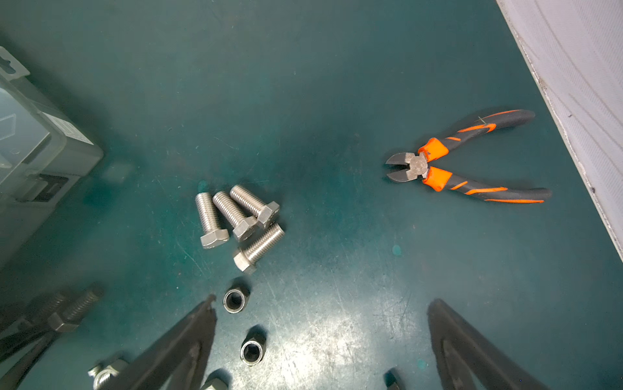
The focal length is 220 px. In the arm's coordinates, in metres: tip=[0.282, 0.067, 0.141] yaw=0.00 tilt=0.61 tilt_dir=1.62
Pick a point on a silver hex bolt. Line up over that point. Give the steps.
Silver hex bolt: pixel (267, 212)
Going straight down, the gripper lands at: (323, 261)
Error right in the image ≈ -0.053 m
Error up in the image ≈ 0.047 m
Image right, in the arm's axes = (cos(yaw), sin(yaw)) = (cos(0.00), sin(0.00)) = (1.000, 0.000)
Image up, in the arm's axes = (-sin(yaw), cos(yaw)) = (0.000, 1.000)
Move = error right × image right + error up × image up = -0.053 × (1.000, 0.000) + 0.047 × (0.000, 1.000) = (-0.053, 0.047) m
New position = tip + move = (0.282, 0.067) + (-0.053, 0.047) = (0.229, 0.114) m
Length of the move = √((-0.053)² + 0.047²) = 0.071 m
Lined up already (within 0.02 m)? 0.071 ≥ 0.02, so no
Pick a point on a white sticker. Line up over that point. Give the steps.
White sticker: pixel (68, 129)
Going straight down, the gripper lands at: (323, 261)
Error right in the image ≈ -0.247 m
Error up in the image ≈ 0.123 m
Image right, in the arm's axes = (cos(yaw), sin(yaw)) = (cos(0.00), sin(0.00)) = (1.000, 0.000)
Image up, in the arm's axes = (-sin(yaw), cos(yaw)) = (0.000, 1.000)
Move = error right × image right + error up × image up = -0.247 × (1.000, 0.000) + 0.123 × (0.000, 1.000) = (-0.247, 0.123) m
New position = tip + move = (0.282, 0.067) + (-0.247, 0.123) = (0.035, 0.190) m
Length of the move = √((-0.247)² + 0.123²) = 0.276 m
Lined up already (within 0.02 m)? 0.276 ≥ 0.02, so no
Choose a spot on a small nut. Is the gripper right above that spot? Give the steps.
Small nut: pixel (237, 295)
Going straight down, the gripper lands at: (323, 261)
Error right in the image ≈ -0.087 m
Error up in the image ≈ -0.031 m
Image right, in the arm's axes = (cos(yaw), sin(yaw)) = (cos(0.00), sin(0.00)) = (1.000, 0.000)
Image up, in the arm's axes = (-sin(yaw), cos(yaw)) = (0.000, 1.000)
Move = error right × image right + error up × image up = -0.087 × (1.000, 0.000) + (-0.031) × (0.000, 1.000) = (-0.087, -0.031) m
New position = tip + move = (0.282, 0.067) + (-0.087, -0.031) = (0.195, 0.036) m
Length of the move = √((-0.087)² + (-0.031)²) = 0.092 m
Lined up (within 0.02 m)? 0.092 ≥ 0.02, so no
